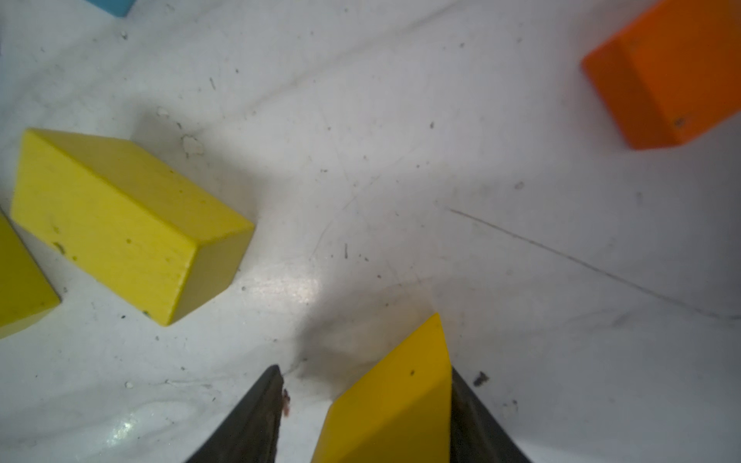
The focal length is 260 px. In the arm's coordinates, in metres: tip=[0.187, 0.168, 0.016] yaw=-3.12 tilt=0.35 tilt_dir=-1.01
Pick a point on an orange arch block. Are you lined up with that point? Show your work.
Orange arch block: at (665, 71)
Where the gripper would land: (364, 367)
Gap right in the image ≈ 0.071 m
Gap up in the image ≈ 0.089 m
Image right, in the arm's axes = (cos(yaw), sin(yaw)) = (cos(-3.12), sin(-3.12)) = (-1.000, -0.022)
Image up, in the arm's axes = (-sin(yaw), cos(yaw)) = (0.022, -1.000)
Move = gap right · image right + gap up · image up = 0.071 · (-1.000, -0.022) + 0.089 · (0.022, -1.000) = (-0.069, -0.091) m
Goal = tip + move = (0.187, 0.168) + (-0.069, -0.091) = (0.118, 0.077) m
Length of the move = √((-0.069)² + (-0.091)²) = 0.114 m
Lined up (within 0.02 m)? 0.114 ≥ 0.02, so no
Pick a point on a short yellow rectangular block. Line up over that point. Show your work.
Short yellow rectangular block: at (160, 242)
Where the gripper would land: (364, 367)
Gap right in the image ≈ -0.052 m
Gap up in the image ≈ 0.051 m
Image right, in the arm's axes = (cos(yaw), sin(yaw)) = (cos(-3.12), sin(-3.12)) = (-1.000, -0.022)
Image up, in the arm's axes = (-sin(yaw), cos(yaw)) = (0.022, -1.000)
Move = gap right · image right + gap up · image up = -0.052 · (-1.000, -0.022) + 0.051 · (0.022, -1.000) = (0.053, -0.050) m
Goal = tip + move = (0.187, 0.168) + (0.053, -0.050) = (0.240, 0.118) m
Length of the move = √(0.053² + (-0.050)²) = 0.073 m
Lined up to begin with (within 0.02 m)? 0.073 ≥ 0.02, so no
